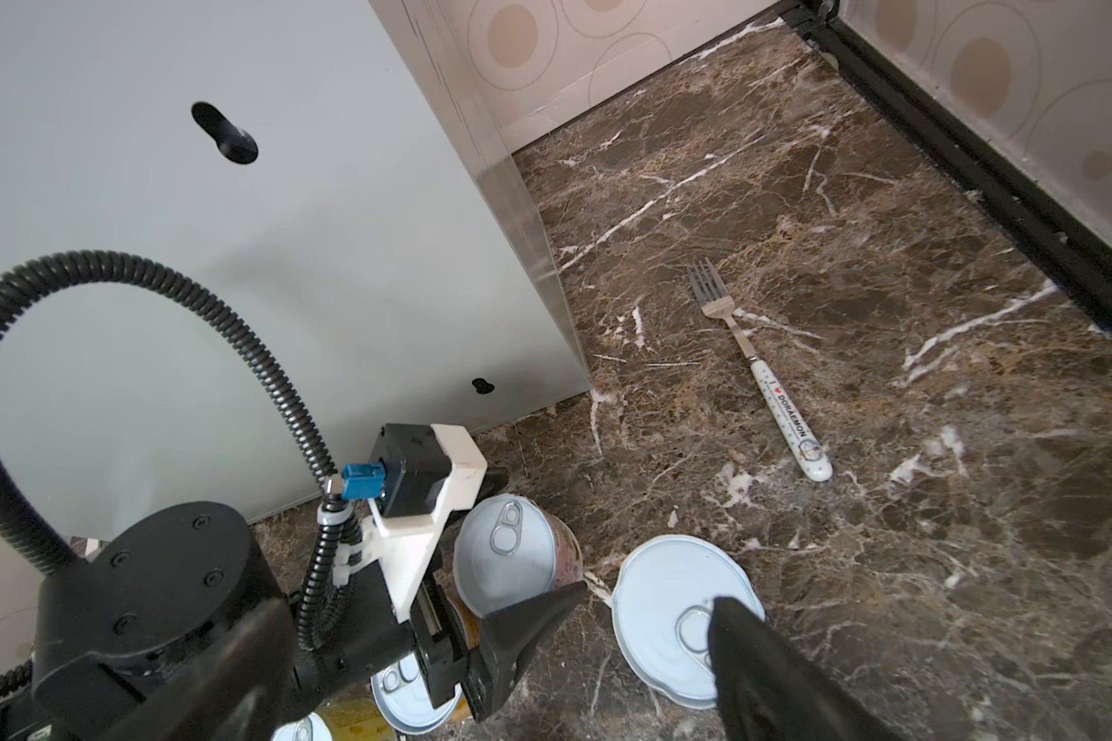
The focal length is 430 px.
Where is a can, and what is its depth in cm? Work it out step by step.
Location: (676, 572)
Opposite edges: (642, 679), (717, 548)
Size in the image = sqrt((717 - 642)^2 + (679 - 548)^2) = 151 px
Actual size: about 7.4 cm
Depth = focal length * actual size / size in the image = 430 * 7.4 / 151 = 21.1 cm
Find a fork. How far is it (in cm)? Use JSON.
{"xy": [710, 291], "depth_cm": 35.0}
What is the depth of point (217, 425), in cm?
31.8
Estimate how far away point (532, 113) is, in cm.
55.5
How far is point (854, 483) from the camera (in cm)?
26.2
